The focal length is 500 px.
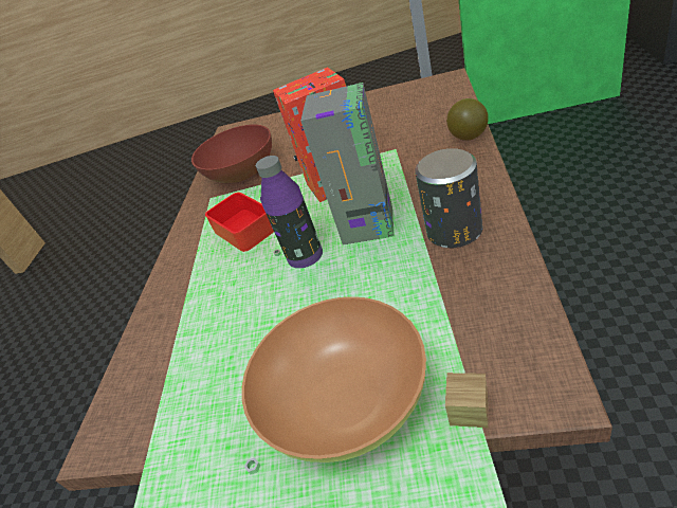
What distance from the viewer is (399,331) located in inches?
20.88

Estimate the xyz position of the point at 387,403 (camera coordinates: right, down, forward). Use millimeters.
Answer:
(49, 150, 502)

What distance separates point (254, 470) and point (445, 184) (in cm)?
37.1

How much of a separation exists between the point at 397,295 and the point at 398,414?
0.17m

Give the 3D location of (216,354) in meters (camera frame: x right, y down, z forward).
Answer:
(-0.152, 0.124, 0.622)

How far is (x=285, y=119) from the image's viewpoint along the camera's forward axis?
76.6cm

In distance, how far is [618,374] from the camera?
44.40 inches

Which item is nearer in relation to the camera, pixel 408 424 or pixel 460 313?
pixel 408 424

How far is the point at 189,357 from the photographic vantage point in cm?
63.0

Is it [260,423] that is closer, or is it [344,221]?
[260,423]

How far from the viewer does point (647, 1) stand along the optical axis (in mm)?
2086

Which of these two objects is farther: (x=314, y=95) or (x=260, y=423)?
(x=314, y=95)

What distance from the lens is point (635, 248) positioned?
4.540 feet

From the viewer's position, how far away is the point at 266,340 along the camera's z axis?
545mm

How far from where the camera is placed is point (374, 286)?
0.64m

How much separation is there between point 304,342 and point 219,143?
1.853 ft

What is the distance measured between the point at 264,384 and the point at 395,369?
139mm

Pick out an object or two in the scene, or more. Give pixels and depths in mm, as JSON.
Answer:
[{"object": "can", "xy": [450, 197], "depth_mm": 595}, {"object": "bowl", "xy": [232, 152], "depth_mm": 997}, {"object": "bottle", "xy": [288, 214], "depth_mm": 642}, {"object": "tray", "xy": [238, 218], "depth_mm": 836}]
